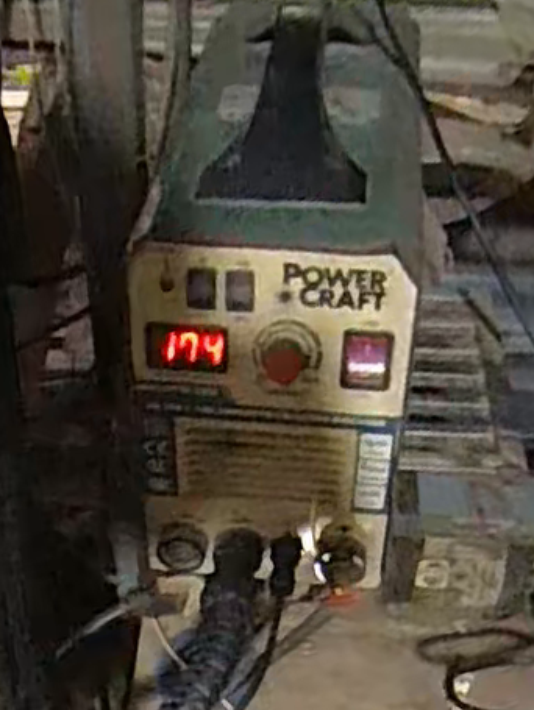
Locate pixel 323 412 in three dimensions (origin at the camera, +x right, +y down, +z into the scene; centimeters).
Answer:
(3.2, 3.4, 56.7)

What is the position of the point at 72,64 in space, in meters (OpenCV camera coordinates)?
(-0.165, -0.237, 0.907)

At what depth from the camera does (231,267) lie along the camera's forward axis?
1.775 feet

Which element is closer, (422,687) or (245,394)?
(245,394)

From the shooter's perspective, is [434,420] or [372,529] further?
[434,420]

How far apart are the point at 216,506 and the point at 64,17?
1.506 feet

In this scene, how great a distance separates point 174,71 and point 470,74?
0.236 meters

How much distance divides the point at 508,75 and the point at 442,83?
5.8 cm

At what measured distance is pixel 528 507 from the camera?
71.0cm

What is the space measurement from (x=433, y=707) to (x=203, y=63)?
1.766 feet

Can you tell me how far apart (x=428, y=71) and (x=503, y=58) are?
0.067 meters

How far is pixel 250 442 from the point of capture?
587mm

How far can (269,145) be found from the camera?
0.589m

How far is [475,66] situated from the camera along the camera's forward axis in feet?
2.830

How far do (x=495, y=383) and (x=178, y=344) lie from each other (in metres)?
0.374

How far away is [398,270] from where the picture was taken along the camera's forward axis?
1.758ft

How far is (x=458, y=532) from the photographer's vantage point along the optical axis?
700 millimetres

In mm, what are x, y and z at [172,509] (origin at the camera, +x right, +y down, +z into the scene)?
(-59, 97, 621)

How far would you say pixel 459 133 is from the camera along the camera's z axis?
1054 millimetres

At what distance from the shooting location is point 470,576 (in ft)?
2.363
